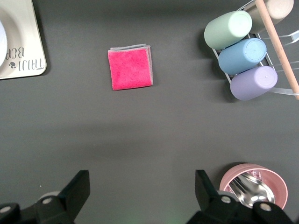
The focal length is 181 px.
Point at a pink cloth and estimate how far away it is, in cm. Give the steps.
Pixel: (131, 67)
Edges: (128, 46), (133, 88)
Size in pixels = √((133 - 128)² + (88 - 46)²) = 42 px
True size ≈ 12.2 cm
Distance = focal length · true size / size in pixels = 181 · 12.2 / 42 = 52.6 cm
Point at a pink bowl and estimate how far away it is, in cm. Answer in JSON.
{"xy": [279, 187], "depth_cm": 54.2}
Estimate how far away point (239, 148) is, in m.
0.593
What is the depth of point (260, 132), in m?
0.582
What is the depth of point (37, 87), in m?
0.556
